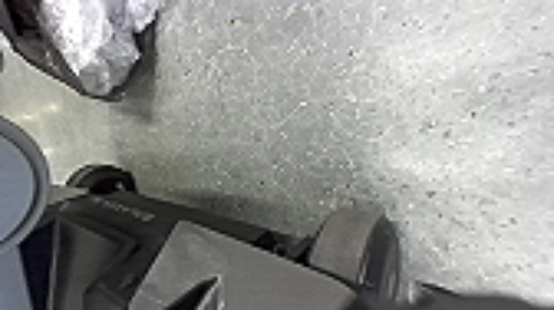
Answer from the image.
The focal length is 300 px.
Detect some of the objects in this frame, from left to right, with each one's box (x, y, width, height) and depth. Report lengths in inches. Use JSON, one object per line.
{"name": "gray round plastic object", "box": [0, 119, 49, 135], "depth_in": 10.4}
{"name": "black wheeled cleaning machine", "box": [0, 119, 399, 191], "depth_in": 10.3}

